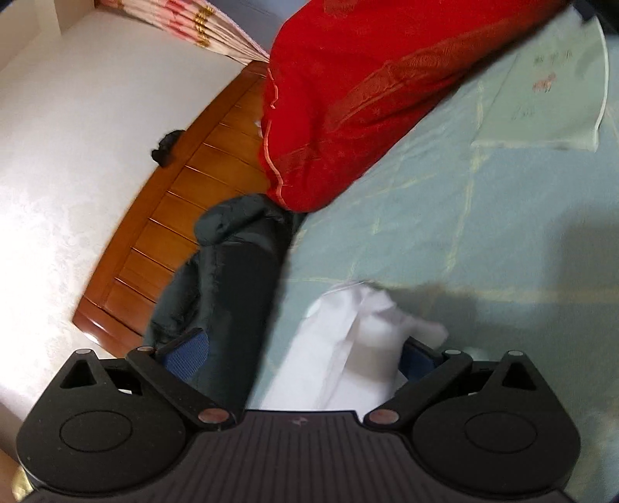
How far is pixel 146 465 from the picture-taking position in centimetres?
3.8

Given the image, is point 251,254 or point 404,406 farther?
point 251,254

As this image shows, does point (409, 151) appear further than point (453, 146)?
Yes

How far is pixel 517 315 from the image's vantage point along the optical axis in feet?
0.44

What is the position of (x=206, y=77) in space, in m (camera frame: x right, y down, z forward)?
(-0.465, -0.936, 1.151)

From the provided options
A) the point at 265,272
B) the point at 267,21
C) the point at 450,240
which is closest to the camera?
the point at 450,240

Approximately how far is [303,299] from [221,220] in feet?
1.33

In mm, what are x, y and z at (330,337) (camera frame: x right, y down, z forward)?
(28, 64, 257)

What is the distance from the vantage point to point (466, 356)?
0.08 m

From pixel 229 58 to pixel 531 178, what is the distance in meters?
1.57

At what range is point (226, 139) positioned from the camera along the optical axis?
107.7cm

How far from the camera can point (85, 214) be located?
3.029ft

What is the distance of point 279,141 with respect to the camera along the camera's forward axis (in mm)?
686

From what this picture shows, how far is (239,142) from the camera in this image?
3.557 feet

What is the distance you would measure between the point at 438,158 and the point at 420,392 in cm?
32.6

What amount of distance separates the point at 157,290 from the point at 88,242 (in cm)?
39.3

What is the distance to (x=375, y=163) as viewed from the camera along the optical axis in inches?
19.88
